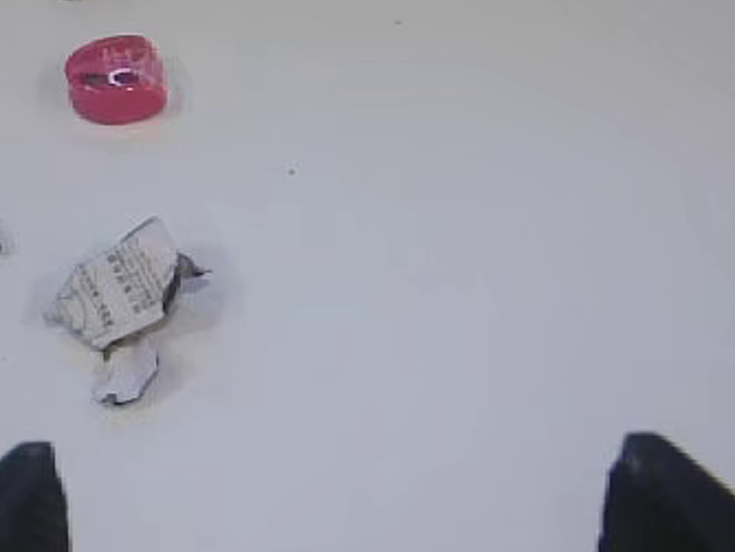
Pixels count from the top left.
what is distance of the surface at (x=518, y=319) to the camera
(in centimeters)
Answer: 40.5 centimeters.
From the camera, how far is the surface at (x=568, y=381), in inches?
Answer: 15.3 inches.
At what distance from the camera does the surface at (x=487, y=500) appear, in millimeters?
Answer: 361 millimeters.
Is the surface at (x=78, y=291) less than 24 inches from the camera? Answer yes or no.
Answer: Yes.
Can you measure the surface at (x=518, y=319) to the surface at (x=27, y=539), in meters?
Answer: 0.315 meters.
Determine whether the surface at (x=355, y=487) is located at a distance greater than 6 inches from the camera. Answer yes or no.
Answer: Yes.
